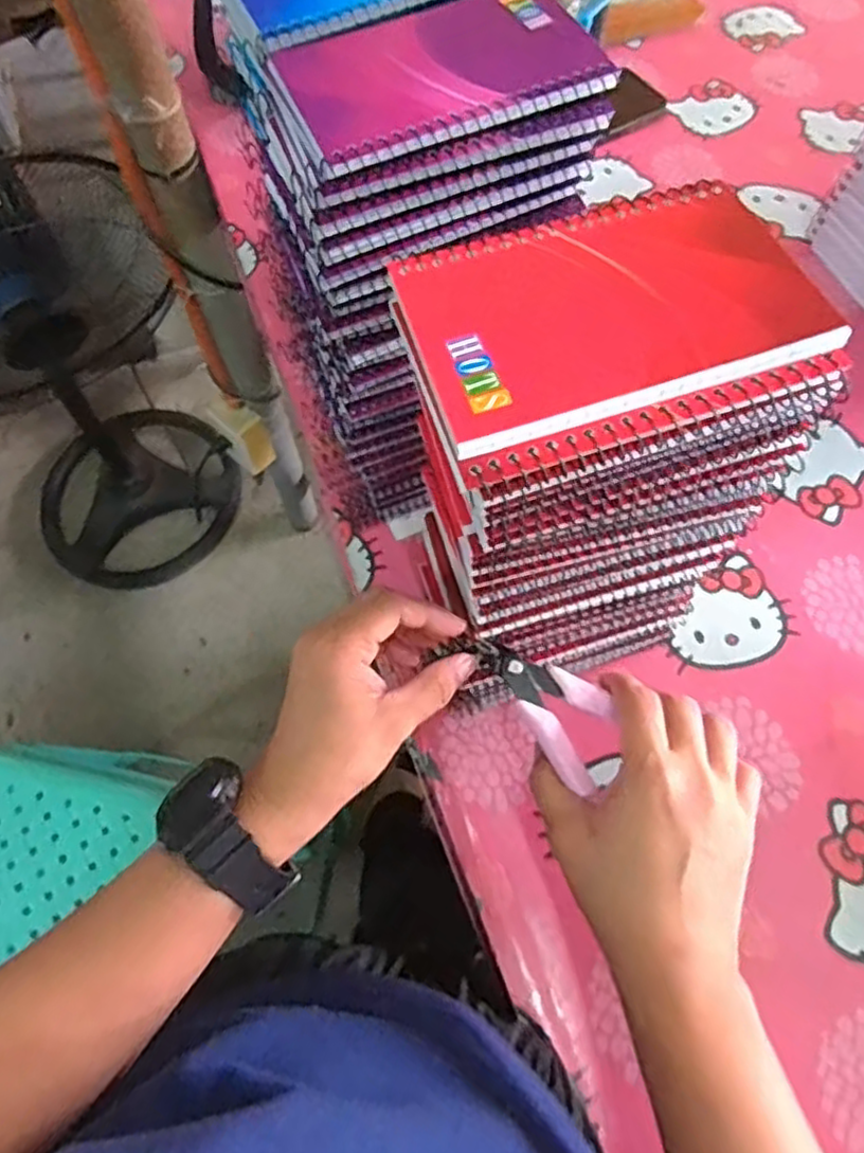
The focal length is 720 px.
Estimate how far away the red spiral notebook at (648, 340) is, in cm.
24.4
